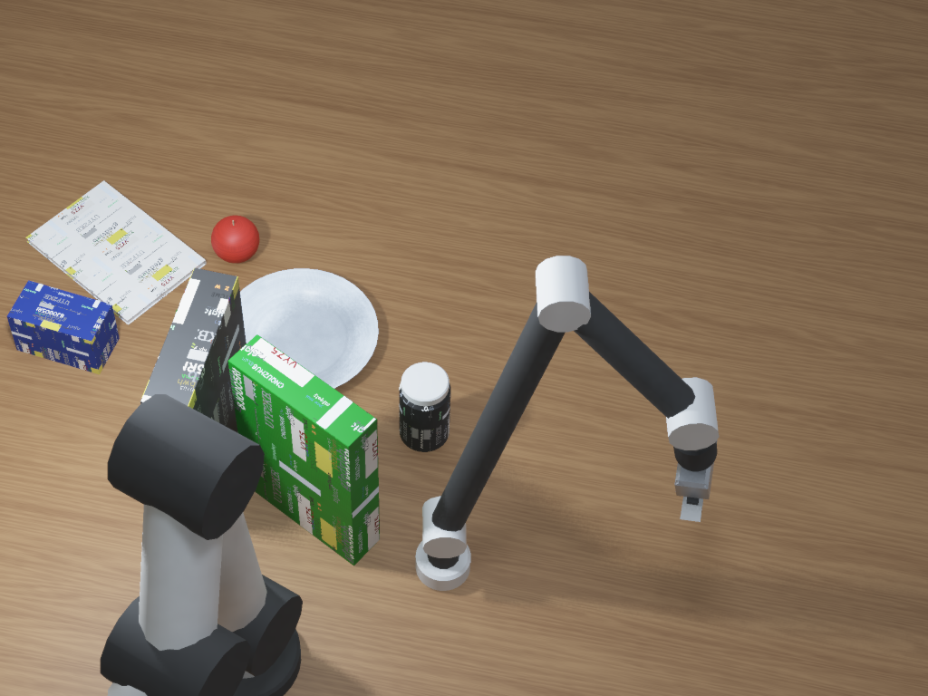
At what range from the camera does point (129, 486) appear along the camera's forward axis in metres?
1.813

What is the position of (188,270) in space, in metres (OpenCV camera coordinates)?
(-0.404, -0.113, 2.629)

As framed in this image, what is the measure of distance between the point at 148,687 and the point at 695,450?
651 mm

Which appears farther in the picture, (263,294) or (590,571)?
(263,294)

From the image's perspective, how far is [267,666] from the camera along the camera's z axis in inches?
85.74

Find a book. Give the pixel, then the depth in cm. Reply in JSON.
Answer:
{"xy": [116, 251], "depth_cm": 264.6}

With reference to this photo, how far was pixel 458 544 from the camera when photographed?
2.256m

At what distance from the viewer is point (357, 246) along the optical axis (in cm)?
267.8

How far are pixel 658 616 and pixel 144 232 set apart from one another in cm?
95.4

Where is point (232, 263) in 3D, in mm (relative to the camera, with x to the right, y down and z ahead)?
(-342, -125, 2652)

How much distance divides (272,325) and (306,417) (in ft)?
1.498

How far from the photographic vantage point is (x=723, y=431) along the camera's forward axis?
2.503 metres

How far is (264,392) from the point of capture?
7.172ft

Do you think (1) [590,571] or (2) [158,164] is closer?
(1) [590,571]

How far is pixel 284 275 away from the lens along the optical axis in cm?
261.4

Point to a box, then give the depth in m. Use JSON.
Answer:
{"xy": [63, 327], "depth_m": 2.475}

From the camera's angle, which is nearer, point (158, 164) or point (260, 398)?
point (260, 398)

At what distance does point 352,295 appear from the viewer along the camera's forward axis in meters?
2.599

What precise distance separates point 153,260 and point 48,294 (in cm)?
18.8
